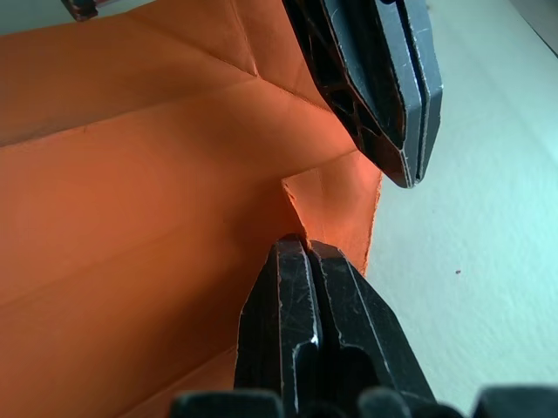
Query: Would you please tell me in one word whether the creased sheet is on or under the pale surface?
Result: On
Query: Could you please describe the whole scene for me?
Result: A creased orange sheet, which looks like paper or fabric, lies on a pale surface. Black gripper fingers reach in from the bottom, touching the sheet near a folded corner. Another dark, angular jaw-like part comes in from the top of the view.
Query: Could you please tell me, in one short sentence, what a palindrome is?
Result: A palindrome is a word or phrase that reads the same forwards and backwards.
Query: how far is the surface at (217, 252) from the spot at pixel (131, 218) in real life
Result: Around 2.7 cm.
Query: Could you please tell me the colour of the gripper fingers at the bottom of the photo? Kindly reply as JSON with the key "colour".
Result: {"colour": "black"}
